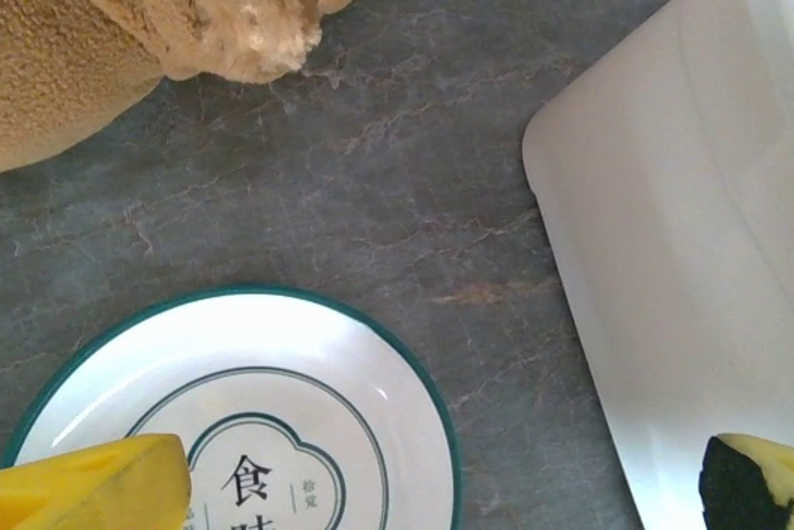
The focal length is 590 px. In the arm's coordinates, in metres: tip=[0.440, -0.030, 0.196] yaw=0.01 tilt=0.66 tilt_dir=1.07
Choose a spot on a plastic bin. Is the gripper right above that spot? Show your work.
Plastic bin: at (680, 337)
Going straight down, the gripper lands at: (303, 373)
Offset right in the picture ≈ 0.137 m
Offset up in the picture ≈ 0.015 m
Picture right, in the arm's axes = (cos(yaw), sin(yaw)) = (cos(0.01), sin(0.01)) = (1.000, 0.010)
Picture up, in the arm's axes = (-sin(yaw), cos(yaw)) = (-0.010, 1.000)
Move = offset right × picture right + offset up × picture up = 0.137 × (1.000, 0.010) + 0.015 × (-0.010, 1.000) = (0.137, 0.016) m
Goal = tip + move = (0.440, -0.030) + (0.137, 0.016) = (0.577, -0.014) m
Length of the move = √(0.137² + 0.016²) = 0.138 m
Lined up (within 0.02 m)? 0.138 ≥ 0.02, so no
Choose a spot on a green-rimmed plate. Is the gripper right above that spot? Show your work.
Green-rimmed plate: at (333, 398)
Going straight down, the gripper lands at: (303, 373)
Offset right in the picture ≈ 0.014 m
Offset up in the picture ≈ -0.011 m
Picture right, in the arm's axes = (cos(yaw), sin(yaw)) = (cos(0.01), sin(0.01)) = (1.000, 0.010)
Picture up, in the arm's axes = (-sin(yaw), cos(yaw)) = (-0.010, 1.000)
Move = offset right × picture right + offset up × picture up = 0.014 × (1.000, 0.010) + (-0.011) × (-0.010, 1.000) = (0.014, -0.011) m
Goal = tip + move = (0.440, -0.030) + (0.014, -0.011) = (0.454, -0.041) m
Length of the move = √(0.014² + (-0.011)²) = 0.018 m
Lined up (within 0.02 m)? 0.018 < 0.02, so yes
